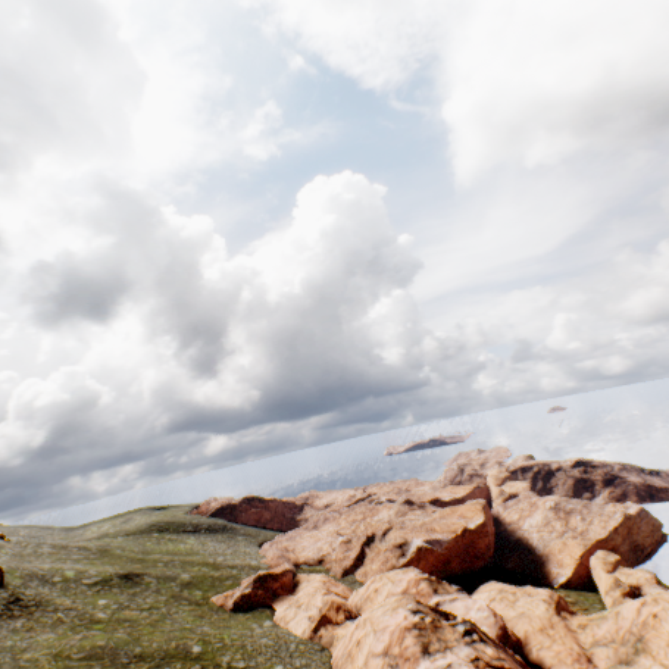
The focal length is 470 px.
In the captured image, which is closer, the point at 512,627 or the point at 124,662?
the point at 124,662

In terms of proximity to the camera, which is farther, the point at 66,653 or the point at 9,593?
the point at 9,593

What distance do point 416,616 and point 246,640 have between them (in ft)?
53.9

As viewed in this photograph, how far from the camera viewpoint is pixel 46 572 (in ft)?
172

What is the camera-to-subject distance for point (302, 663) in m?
41.1

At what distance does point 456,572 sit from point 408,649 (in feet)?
147

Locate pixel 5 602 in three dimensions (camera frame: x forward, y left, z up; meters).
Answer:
(42.99, 30.50, -24.54)

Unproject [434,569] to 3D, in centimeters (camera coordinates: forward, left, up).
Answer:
(7146, -1344, -3309)

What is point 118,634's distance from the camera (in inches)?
1643

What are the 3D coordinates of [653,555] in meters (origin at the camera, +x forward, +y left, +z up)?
(83.51, -50.01, -34.83)

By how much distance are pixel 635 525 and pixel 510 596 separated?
34918 millimetres

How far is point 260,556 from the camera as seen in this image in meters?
77.8

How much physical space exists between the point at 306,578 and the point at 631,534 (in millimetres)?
52136

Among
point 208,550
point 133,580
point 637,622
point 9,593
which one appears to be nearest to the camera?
point 9,593

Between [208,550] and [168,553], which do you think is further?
[208,550]

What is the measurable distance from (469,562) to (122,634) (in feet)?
179

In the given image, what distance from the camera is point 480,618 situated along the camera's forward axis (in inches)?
1856

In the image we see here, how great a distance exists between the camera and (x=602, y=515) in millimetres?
86154

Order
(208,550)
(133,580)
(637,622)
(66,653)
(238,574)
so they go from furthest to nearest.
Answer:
1. (208,550)
2. (238,574)
3. (133,580)
4. (637,622)
5. (66,653)

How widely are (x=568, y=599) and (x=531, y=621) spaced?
2129 centimetres

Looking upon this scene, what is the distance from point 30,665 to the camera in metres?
34.4

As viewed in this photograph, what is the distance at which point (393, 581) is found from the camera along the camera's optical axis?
54452 millimetres

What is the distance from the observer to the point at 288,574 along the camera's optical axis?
63588 millimetres
